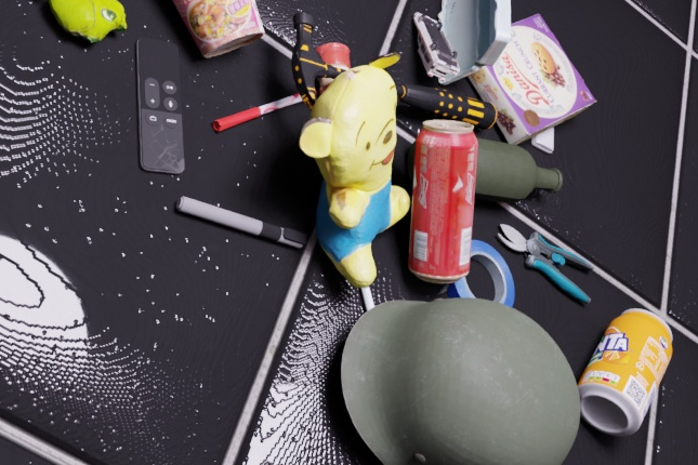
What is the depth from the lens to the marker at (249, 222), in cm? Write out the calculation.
Edges: (176, 202), (305, 242)
Actual span parallel to the image plane ≈ 13.5 cm
Span in pixels = √((305 - 176)² + (242 - 202)²) = 135 px
Focal length ≈ 990 px
Depth = focal length × actual span / span in pixels = 990 × 13.5 / 135 = 99.0 cm
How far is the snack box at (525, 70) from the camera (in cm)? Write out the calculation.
Edges: (513, 22), (575, 115)
Actual span parallel to the image plane ≈ 14.6 cm
Span in pixels = √((575 - 513)² + (115 - 22)²) = 112 px
Depth = focal length × actual span / span in pixels = 990 × 14.6 / 112 = 129.1 cm
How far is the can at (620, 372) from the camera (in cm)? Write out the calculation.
Edges: (655, 313), (595, 429)
Actual span parallel to the image plane ≈ 15.2 cm
Span in pixels = √((655 - 595)² + (429 - 313)²) = 131 px
Depth = focal length × actual span / span in pixels = 990 × 15.2 / 131 = 114.9 cm
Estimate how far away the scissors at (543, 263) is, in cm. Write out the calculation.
Edges: (497, 237), (590, 299)
Actual span parallel to the image plane ≈ 13.7 cm
Span in pixels = √((590 - 497)² + (299 - 237)²) = 112 px
Depth = focal length × actual span / span in pixels = 990 × 13.7 / 112 = 121.1 cm
